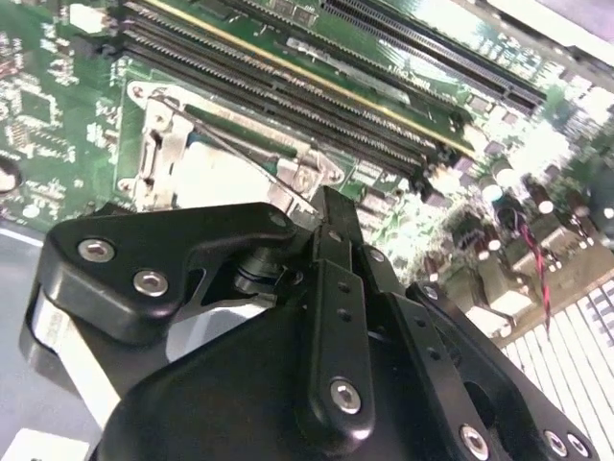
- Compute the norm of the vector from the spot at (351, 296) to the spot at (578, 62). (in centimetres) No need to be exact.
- 7 centimetres
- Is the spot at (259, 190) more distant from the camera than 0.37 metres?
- no
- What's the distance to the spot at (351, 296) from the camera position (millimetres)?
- 89 millimetres
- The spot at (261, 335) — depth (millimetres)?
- 76 millimetres
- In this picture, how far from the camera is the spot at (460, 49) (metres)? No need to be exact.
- 0.14 metres
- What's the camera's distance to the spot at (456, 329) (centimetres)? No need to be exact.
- 10 centimetres
